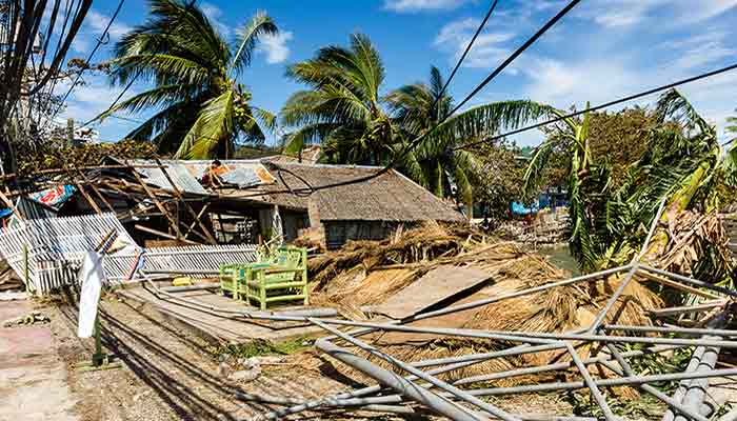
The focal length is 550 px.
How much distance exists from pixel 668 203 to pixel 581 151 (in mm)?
1565

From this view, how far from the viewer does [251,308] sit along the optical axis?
365 inches

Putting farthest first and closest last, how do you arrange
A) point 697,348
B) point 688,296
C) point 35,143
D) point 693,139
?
1. point 35,143
2. point 693,139
3. point 688,296
4. point 697,348

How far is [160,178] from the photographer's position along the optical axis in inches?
610

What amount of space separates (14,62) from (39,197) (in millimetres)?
13021

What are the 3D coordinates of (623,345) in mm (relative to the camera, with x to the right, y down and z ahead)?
(2743, 1453, 5914)

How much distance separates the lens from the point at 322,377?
19.4 feet

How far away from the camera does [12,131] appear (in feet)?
30.6

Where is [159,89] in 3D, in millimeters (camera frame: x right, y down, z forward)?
(-7681, -4431, 20234)

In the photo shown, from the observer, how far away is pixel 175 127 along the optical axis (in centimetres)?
2125

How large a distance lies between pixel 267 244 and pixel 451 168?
12308 millimetres

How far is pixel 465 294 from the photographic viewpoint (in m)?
7.28

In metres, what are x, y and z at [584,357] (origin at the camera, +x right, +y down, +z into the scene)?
(2.19, 1.49, 5.57)

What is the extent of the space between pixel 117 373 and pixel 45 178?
9.63m

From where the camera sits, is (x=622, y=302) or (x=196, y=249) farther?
(x=196, y=249)

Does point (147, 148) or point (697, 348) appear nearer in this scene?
point (697, 348)

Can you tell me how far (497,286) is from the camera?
7457mm

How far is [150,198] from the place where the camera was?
1468 centimetres

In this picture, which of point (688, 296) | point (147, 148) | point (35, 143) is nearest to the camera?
point (688, 296)

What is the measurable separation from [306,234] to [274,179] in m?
4.24

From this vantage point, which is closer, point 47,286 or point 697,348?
point 697,348

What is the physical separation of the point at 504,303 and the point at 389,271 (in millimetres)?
3210

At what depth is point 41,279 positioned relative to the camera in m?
11.6
